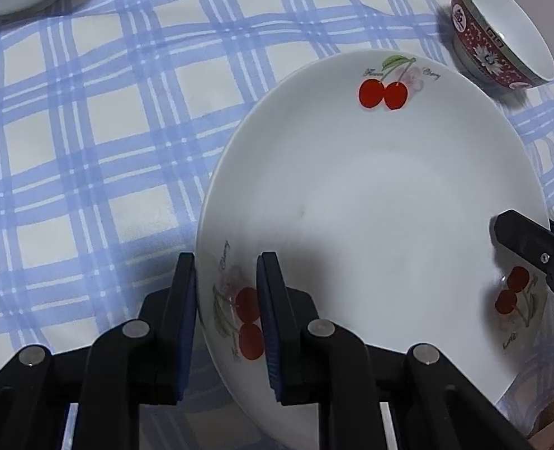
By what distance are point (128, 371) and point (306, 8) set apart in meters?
0.211

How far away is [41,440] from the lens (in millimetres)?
46

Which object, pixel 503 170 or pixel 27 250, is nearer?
pixel 27 250

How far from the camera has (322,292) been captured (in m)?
0.149

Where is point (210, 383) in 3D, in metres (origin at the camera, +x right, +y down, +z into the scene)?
(-0.028, 0.073, 0.143)

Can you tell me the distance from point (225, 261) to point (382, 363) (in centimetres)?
6.7

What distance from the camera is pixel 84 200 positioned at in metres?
0.143

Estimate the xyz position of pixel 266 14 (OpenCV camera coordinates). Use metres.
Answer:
(-0.003, -0.122, 0.175)

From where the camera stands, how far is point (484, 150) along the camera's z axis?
0.531 feet

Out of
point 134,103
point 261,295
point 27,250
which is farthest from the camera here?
point 134,103

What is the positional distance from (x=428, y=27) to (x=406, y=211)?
0.168 metres

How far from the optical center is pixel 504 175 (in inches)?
6.34

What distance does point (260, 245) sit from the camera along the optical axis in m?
0.138

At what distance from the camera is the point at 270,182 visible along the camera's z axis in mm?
138

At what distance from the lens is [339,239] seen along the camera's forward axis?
0.155 m

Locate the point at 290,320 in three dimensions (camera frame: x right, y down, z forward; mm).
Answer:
(4, 25, 88)

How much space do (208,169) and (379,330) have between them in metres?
0.112

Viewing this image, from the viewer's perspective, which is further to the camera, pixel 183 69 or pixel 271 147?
pixel 183 69

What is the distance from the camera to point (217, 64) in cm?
16.3

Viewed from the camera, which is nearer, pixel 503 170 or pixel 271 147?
pixel 271 147

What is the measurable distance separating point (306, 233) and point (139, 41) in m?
0.133

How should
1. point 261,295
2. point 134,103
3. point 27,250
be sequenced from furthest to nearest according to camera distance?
point 134,103 → point 27,250 → point 261,295

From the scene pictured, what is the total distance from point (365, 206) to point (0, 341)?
7.40 inches
